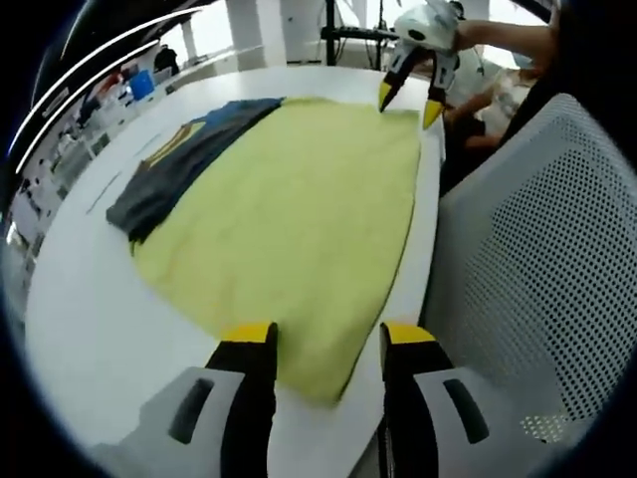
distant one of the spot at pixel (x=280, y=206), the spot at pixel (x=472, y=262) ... the spot at pixel (x=280, y=206)
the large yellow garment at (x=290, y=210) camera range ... 0.18 metres
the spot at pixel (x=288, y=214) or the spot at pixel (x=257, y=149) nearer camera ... the spot at pixel (x=288, y=214)
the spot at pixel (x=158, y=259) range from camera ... 0.15 metres
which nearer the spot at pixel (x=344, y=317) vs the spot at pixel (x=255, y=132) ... the spot at pixel (x=344, y=317)
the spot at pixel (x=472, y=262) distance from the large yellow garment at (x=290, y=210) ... 0.16 metres
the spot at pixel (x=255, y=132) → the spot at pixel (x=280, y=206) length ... 0.16 metres
